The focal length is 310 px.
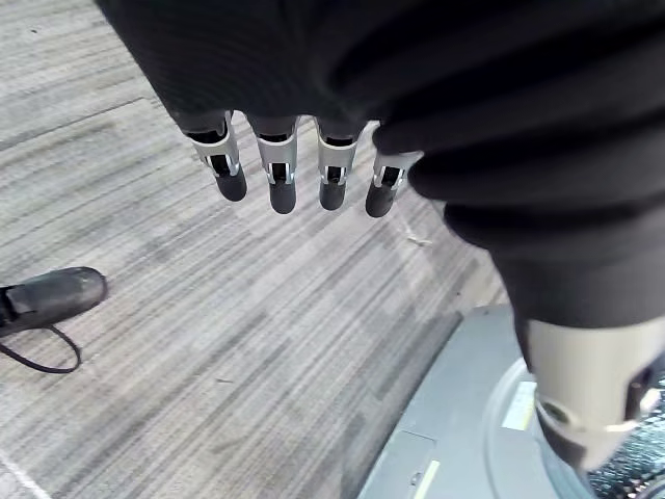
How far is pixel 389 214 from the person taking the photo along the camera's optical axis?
753 millimetres

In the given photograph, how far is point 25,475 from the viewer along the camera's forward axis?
0.383 meters

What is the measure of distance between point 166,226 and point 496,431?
1.953ft

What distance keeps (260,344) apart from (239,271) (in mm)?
134

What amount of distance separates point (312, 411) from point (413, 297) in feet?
1.089

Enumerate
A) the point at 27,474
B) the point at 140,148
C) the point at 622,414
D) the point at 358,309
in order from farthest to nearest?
the point at 358,309, the point at 140,148, the point at 27,474, the point at 622,414

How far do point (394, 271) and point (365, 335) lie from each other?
0.543ft

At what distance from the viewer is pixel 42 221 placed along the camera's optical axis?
1.469ft

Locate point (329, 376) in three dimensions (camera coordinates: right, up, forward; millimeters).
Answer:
(-20, -221, 595)

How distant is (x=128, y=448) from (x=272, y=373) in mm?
220

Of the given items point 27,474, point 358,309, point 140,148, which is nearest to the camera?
point 27,474

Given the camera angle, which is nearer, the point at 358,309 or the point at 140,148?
the point at 140,148

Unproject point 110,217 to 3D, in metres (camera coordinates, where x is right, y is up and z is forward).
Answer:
(-0.358, 0.067, 0.488)

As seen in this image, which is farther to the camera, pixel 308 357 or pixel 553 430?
pixel 308 357

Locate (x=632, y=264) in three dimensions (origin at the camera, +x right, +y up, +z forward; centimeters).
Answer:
(6.6, -0.1, 7.0)

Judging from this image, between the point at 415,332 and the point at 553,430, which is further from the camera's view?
the point at 415,332

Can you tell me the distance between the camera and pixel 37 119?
0.471 metres

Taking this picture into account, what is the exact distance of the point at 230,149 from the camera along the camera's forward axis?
0.453 feet

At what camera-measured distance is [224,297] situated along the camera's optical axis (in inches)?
21.23

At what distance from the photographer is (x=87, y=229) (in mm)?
471

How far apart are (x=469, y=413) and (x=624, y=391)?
1.526 ft

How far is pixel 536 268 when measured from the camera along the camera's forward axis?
0.261 feet

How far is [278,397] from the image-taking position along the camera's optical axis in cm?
54.4
